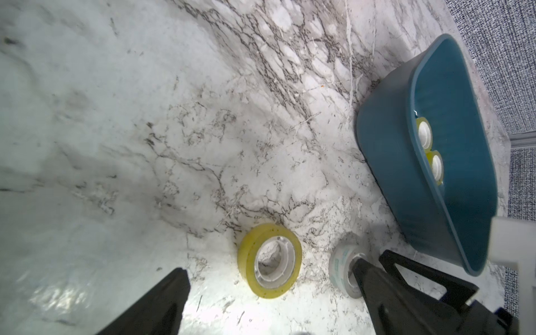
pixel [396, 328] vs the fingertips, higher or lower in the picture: lower
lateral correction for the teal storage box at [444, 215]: right
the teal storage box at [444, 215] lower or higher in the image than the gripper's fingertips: higher
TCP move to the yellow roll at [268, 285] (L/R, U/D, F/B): left 0 centimeters, down 4 centimeters, forward 2 centimeters
